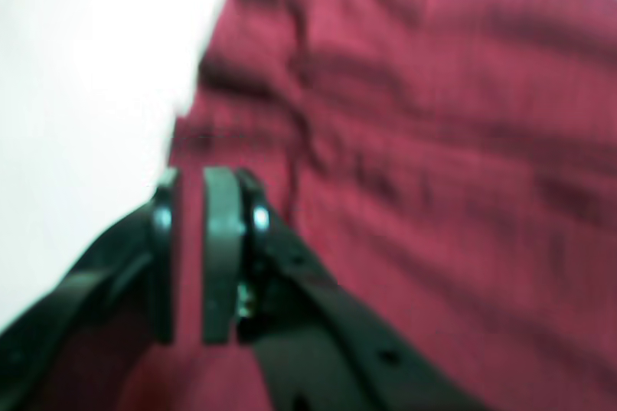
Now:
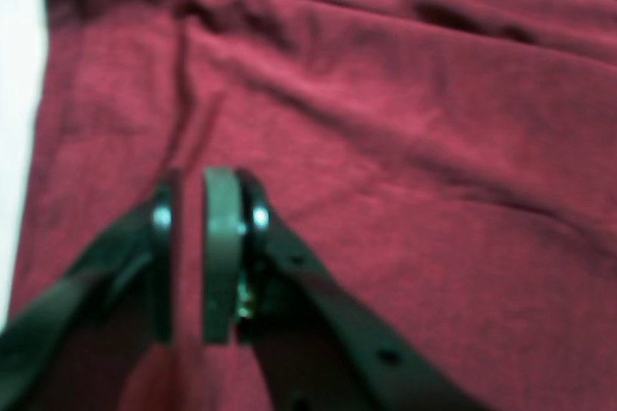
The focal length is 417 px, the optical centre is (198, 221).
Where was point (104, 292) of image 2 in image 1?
on the gripper
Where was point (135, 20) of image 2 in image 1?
[252, 160]
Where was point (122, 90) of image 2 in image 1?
hidden
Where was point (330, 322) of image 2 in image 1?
on the gripper
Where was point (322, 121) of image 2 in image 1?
[425, 280]
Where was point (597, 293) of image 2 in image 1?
out of view
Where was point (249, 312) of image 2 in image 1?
on the gripper
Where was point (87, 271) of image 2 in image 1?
on the gripper
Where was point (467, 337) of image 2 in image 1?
out of view
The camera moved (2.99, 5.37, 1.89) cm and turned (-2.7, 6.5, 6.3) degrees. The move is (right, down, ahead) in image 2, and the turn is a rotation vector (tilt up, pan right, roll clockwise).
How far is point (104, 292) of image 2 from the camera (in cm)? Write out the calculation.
Same point in image 1: it moves with the camera, so can't triangulate
Depth ≈ 7.7 cm
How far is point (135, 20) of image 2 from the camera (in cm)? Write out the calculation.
Same point in image 1: (252, 160)
Lens distortion: small
Without the rotation = (252, 160) rotated by (2.7, -6.5, -6.3) degrees = (197, 137)
Disparity in y = 137 − 20 = 117 px
Pixels from centre = 137 − 221 = -84 px
Depth = (focal length × move down − pixels from centre × move ahead) ÷ disparity = (417 × 5.37 − (-84) × 1.89) ÷ 117 = (2239.29 − (-158.76)) ÷ 117 = 2398.05 ÷ 117 = 20.5 cm
